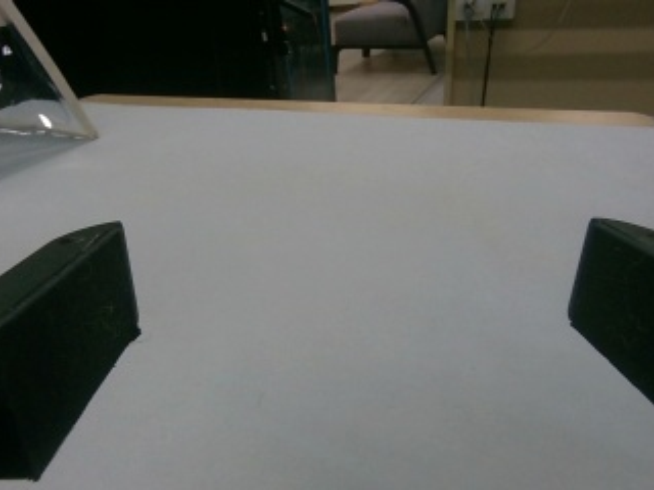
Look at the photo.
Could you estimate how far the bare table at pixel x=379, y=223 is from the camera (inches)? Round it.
about 11 in
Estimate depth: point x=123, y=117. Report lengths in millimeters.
about 528 mm
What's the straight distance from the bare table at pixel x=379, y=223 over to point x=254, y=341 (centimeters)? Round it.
about 11 cm
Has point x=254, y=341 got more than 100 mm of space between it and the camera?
yes
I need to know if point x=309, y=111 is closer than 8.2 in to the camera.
no
